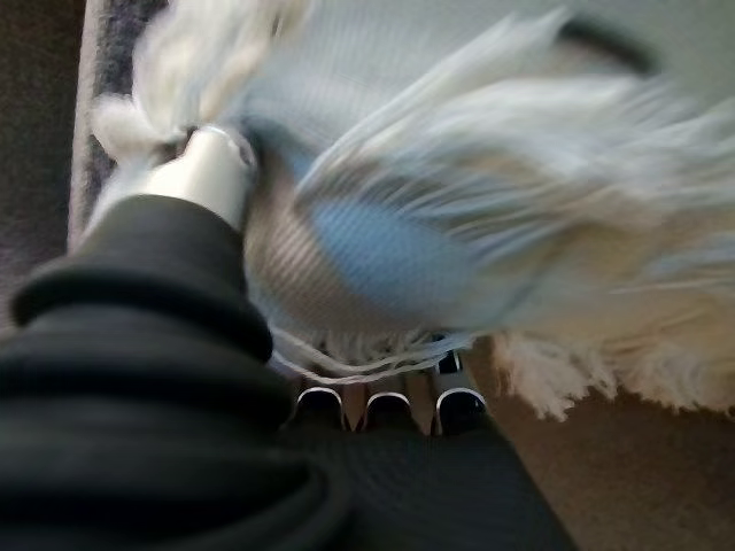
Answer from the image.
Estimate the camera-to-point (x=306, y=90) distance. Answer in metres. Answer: 0.09 metres
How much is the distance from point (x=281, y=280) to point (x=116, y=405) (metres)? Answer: 0.06 metres
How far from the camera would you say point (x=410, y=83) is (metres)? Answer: 0.08 metres
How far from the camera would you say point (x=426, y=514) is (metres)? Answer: 0.06 metres
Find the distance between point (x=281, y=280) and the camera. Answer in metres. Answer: 0.10 metres
